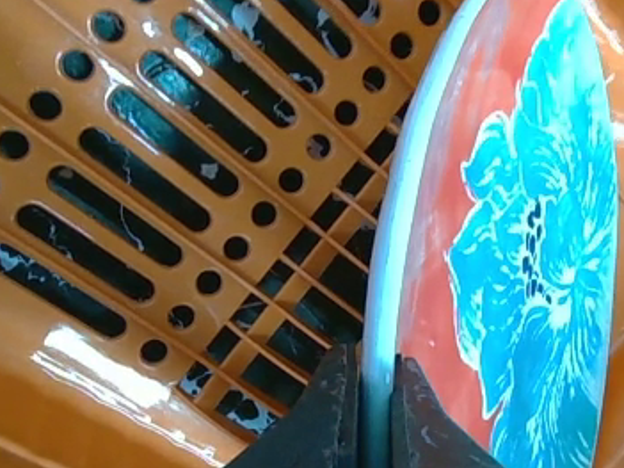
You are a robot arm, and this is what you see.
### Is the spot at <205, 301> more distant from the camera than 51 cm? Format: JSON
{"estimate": false}

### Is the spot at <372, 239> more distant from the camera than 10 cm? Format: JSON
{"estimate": true}

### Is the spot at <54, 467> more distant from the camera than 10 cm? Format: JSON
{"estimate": true}

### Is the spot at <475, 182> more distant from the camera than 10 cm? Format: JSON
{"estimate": true}

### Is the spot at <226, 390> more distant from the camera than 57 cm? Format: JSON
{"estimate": false}

